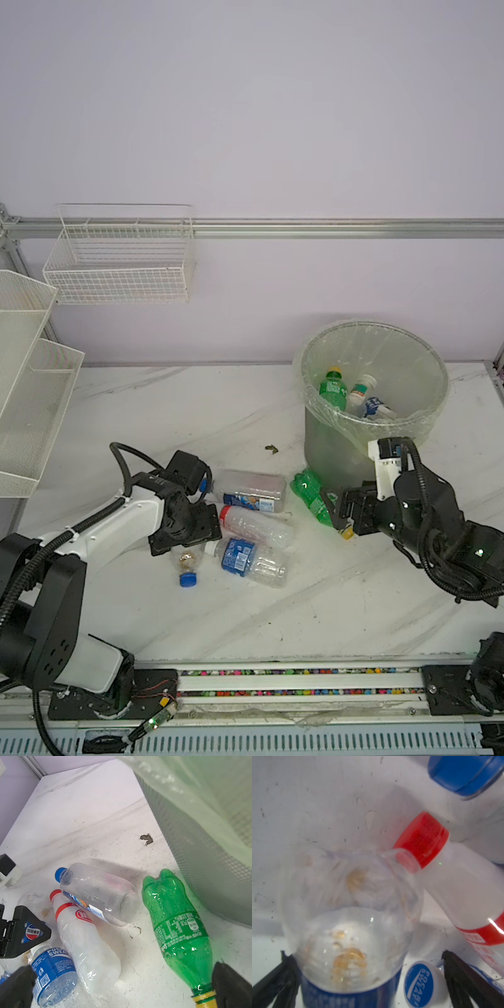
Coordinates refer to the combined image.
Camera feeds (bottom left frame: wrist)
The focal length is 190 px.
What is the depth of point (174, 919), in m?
0.23
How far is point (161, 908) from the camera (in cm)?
24.2
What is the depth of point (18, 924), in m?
0.27
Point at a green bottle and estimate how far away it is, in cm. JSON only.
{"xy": [178, 930], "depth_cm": 21.7}
